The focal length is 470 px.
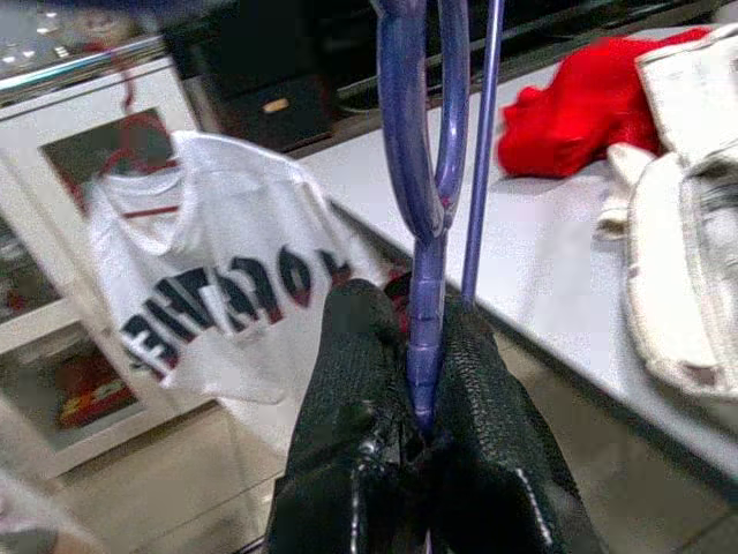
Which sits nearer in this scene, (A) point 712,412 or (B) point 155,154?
(A) point 712,412

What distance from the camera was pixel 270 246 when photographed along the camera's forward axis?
0.551 meters

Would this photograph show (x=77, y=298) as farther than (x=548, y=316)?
Yes

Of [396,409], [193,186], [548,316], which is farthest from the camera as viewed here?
[193,186]

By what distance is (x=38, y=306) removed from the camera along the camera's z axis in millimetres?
1122

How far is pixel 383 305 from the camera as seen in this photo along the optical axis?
0.081m

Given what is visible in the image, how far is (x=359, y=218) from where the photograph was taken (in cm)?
44.0

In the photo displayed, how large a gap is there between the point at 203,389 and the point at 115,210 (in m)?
0.295

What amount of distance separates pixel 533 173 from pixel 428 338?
14.98 inches

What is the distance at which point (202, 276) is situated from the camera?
0.616 metres

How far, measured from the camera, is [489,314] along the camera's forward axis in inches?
10.87

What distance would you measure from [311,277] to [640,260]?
0.374m

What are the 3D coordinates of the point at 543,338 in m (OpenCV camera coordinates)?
(0.090, 0.034, 0.239)

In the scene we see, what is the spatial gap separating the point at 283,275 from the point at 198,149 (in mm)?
170

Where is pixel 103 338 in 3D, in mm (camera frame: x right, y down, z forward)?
(-650, 163, 1156)

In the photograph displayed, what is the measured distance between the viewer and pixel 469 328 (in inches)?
3.00

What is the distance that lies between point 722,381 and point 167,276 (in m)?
0.608

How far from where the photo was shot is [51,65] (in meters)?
0.913

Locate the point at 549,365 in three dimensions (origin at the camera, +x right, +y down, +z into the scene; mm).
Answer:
(93, 47, 237)

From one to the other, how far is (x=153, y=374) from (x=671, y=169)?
2.255 feet

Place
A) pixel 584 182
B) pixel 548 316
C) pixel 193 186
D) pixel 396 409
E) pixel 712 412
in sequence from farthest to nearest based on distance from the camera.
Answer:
1. pixel 193 186
2. pixel 584 182
3. pixel 548 316
4. pixel 712 412
5. pixel 396 409

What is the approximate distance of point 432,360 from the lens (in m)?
0.072

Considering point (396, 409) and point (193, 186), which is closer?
point (396, 409)
